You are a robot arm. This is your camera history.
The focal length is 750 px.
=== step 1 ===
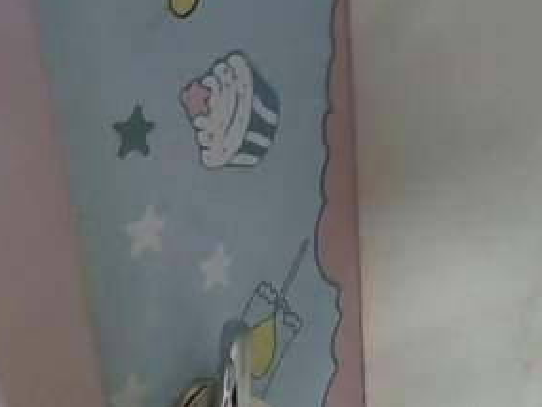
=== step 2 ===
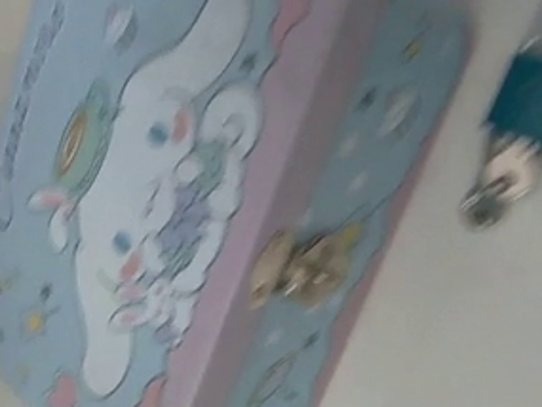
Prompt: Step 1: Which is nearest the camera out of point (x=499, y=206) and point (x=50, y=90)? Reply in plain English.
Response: Point (x=50, y=90) is closer.

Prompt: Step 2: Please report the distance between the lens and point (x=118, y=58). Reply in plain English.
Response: 22.8 cm from the camera.

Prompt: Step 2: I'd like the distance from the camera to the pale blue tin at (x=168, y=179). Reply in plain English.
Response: Its depth is about 21.1 cm.

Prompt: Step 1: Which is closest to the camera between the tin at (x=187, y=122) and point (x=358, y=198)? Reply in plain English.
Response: It looks like the tin at (x=187, y=122) is nearer.

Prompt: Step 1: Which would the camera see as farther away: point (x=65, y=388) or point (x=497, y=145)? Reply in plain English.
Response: Point (x=497, y=145) sits farther back.

